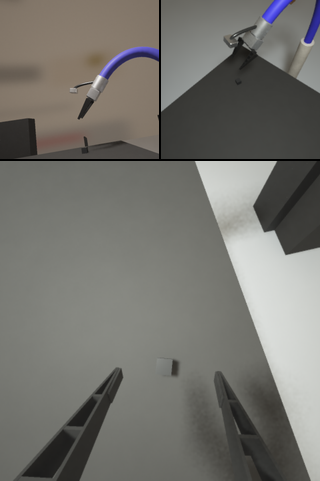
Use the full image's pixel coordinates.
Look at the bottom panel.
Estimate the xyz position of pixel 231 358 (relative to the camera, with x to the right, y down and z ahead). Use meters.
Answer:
(0.134, 0.070, 0.278)

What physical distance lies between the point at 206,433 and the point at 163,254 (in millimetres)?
343

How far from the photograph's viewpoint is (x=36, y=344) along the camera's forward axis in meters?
0.317

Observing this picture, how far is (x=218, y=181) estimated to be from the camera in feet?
3.944

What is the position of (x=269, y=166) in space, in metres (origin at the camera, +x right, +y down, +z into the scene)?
(0.892, -1.246, 1.197)

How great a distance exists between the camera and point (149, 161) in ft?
1.283

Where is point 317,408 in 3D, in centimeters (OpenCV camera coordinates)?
(91.0, 50.7, 81.1)

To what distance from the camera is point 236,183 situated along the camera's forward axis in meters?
1.186

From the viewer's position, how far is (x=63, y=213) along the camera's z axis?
0.376 meters

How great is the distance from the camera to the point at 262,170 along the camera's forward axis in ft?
3.915

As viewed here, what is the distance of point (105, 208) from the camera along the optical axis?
371 millimetres

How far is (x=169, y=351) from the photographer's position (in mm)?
291

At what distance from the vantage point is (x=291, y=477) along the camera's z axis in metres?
0.230

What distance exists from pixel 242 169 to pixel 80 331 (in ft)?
5.668

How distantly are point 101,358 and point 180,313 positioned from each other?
164mm

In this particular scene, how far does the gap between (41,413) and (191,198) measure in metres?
0.515

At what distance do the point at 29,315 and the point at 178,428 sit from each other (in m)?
0.339
